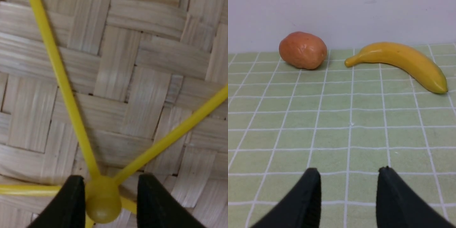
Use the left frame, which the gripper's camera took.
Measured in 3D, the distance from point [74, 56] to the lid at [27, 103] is 0.027 m.
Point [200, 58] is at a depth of 0.124 m.
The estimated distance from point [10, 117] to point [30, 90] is 0.014 m.
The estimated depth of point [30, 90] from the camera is 0.122 m.
